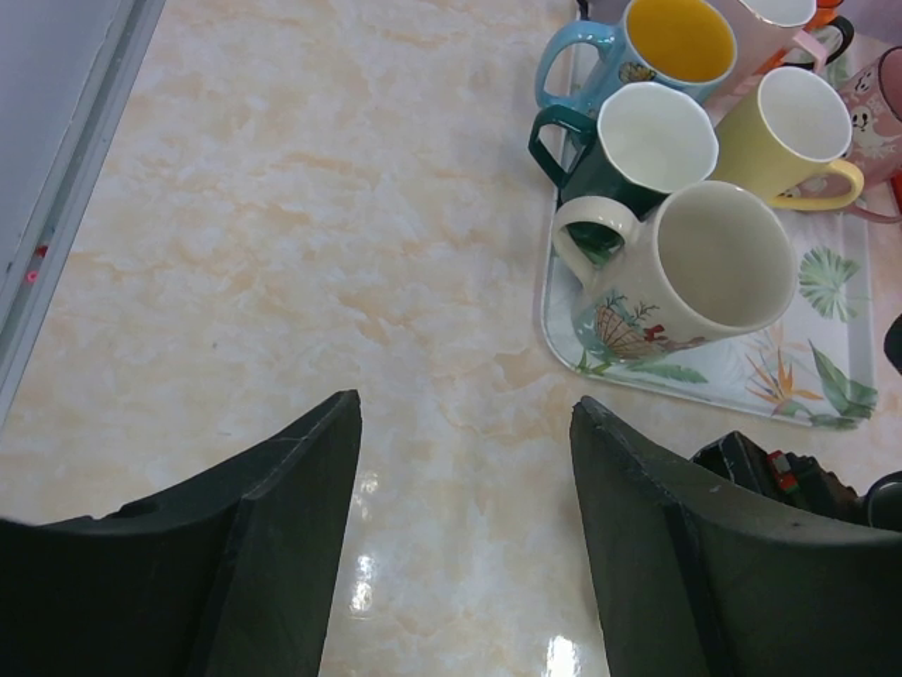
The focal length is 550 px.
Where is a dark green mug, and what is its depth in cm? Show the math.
Pixel: (650, 147)
Edges: (548, 175), (712, 130)
Size in the image = sqrt((712 - 548)^2 + (175 - 130)^2) = 170 px
Real size: about 11.5 cm
Depth = focal length * real size / size in the image = 550 * 11.5 / 170 = 37.2 cm
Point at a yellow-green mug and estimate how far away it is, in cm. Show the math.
Pixel: (784, 134)
Edges: (784, 207), (799, 70)
Size in the image = sqrt((799 - 784)^2 + (207 - 70)^2) = 138 px
Real size: about 10.6 cm
Depth = focal length * real size / size in the image = 550 * 10.6 / 138 = 42.2 cm
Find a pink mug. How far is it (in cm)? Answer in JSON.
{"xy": [871, 95], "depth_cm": 40.9}
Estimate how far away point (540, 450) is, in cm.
40.5
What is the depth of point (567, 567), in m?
0.387
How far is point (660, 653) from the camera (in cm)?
8.0
